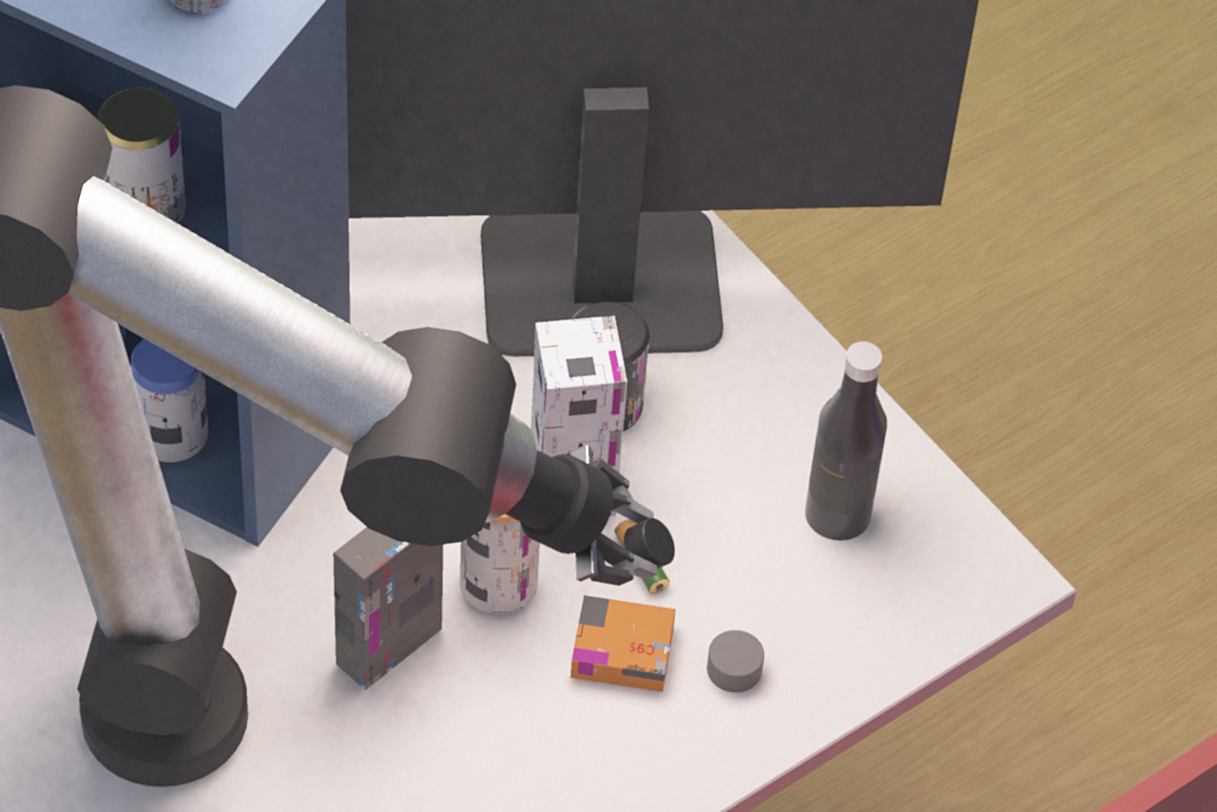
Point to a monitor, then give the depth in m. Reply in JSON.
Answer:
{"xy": [642, 135], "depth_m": 3.216}

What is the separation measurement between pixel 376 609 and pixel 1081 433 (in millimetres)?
1640

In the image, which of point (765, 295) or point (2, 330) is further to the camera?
point (765, 295)

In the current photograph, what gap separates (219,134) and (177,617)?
0.425 meters

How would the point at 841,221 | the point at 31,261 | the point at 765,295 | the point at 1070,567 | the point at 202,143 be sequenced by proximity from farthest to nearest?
1. the point at 841,221
2. the point at 1070,567
3. the point at 765,295
4. the point at 202,143
5. the point at 31,261

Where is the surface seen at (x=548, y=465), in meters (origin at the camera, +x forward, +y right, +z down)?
(2.700, -0.044, 0.044)

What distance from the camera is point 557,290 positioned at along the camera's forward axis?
134.18 inches

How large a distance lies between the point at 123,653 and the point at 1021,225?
2.018 meters

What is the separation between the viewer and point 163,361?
318.9 centimetres

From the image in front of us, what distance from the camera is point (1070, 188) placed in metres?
4.738

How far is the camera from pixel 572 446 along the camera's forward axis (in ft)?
10.414

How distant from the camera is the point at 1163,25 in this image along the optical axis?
4.920 m

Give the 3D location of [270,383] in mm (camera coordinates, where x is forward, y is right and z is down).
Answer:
(2593, -239, -16)

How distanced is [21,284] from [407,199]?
774mm

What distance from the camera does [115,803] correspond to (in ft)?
10.067

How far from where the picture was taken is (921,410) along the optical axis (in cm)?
451.1

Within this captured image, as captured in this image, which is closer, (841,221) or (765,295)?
(765,295)

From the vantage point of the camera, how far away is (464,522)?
262.2 centimetres
